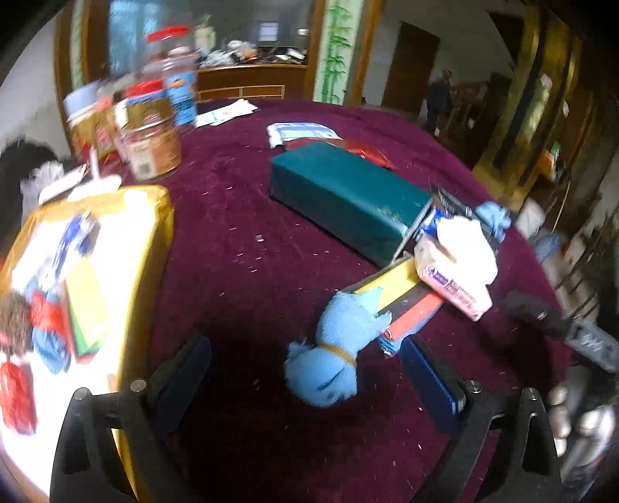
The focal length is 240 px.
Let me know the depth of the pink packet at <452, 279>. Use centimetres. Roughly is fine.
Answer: About 16 cm.
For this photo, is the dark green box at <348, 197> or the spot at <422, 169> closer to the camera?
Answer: The closer one is the dark green box at <348, 197>.
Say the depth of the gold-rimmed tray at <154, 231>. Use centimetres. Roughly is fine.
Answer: About 15 cm from the camera.
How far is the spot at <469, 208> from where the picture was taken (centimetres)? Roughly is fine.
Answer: That's 24 cm.
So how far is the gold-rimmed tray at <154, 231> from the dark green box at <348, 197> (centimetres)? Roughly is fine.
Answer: ~16 cm
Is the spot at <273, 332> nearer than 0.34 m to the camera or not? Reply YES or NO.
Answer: YES.
